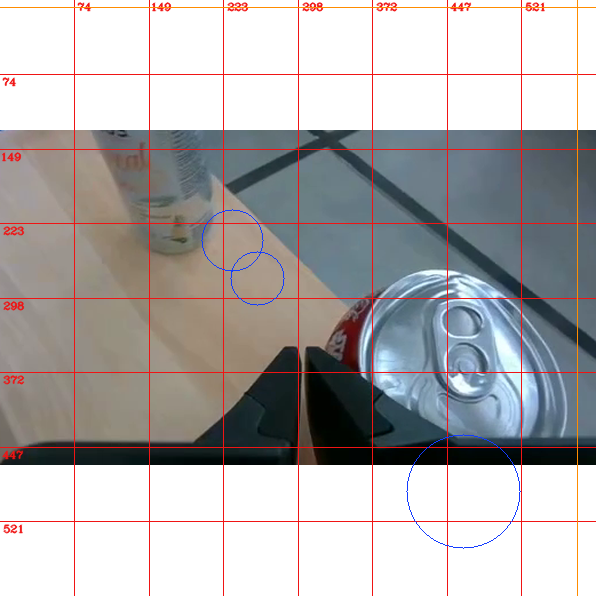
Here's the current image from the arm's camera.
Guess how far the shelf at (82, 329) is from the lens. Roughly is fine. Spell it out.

Two hundred seventeen millimetres

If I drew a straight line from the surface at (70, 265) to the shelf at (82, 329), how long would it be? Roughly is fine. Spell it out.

Fifty-one millimetres

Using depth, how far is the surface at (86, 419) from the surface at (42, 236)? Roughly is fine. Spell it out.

One hundred thirty-seven millimetres

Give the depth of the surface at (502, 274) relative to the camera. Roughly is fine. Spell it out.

One thousand five hundred fifty-five millimetres

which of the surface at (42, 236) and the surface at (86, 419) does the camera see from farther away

The surface at (42, 236)

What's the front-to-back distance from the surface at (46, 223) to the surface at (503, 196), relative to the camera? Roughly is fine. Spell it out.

One thousand five hundred twenty-six millimetres

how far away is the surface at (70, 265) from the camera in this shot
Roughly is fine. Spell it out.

Two hundred thirty-eight millimetres

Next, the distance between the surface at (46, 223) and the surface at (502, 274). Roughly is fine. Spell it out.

One thousand six hundred forty-six millimetres

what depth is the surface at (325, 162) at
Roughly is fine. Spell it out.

One thousand seven hundred seventy-seven millimetres

